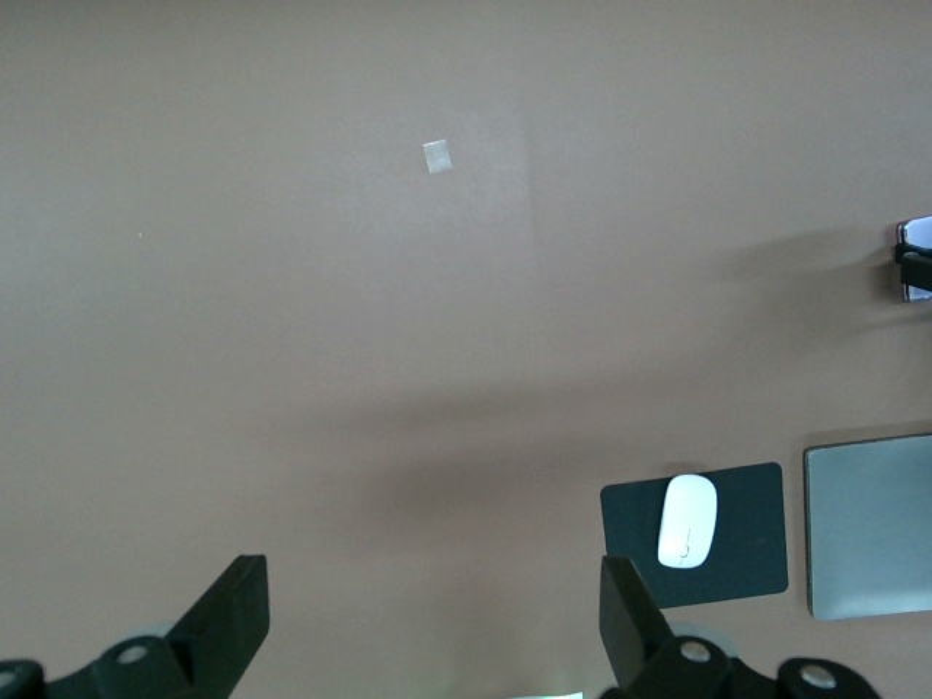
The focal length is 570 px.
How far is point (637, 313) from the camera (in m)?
0.606
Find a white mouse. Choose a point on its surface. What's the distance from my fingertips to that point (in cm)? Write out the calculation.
Where the fingertips would meet: at (435, 569), depth ≈ 16.4 cm
White mouse: at (688, 522), depth ≈ 62.9 cm
Forward = object depth − fingertip depth = 62.9 − 16.4 = 46.5 cm
Right of the fingertips ≈ 25.4 cm
Down from the fingertips ≈ 12.4 cm
Straight-line distance = √(forward² + right² + down²) = √(46.5² + 25.4² + 12.4²) = 54.4 cm
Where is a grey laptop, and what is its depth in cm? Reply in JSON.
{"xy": [868, 524], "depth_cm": 63.9}
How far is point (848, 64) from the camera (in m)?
0.559
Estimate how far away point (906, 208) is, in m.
0.584
